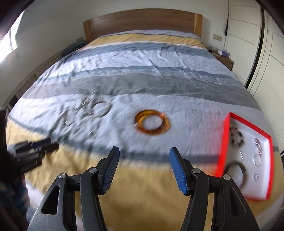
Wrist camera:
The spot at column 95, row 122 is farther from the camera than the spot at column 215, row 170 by 10.1 cm.
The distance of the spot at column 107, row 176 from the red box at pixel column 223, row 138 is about 25.6 cm.
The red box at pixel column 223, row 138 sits 20.8 cm from the camera.
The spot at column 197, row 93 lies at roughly 32.8 cm from the camera.
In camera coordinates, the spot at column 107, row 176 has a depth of 7.5 cm.
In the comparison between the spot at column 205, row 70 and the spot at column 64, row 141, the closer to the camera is the spot at column 64, row 141.
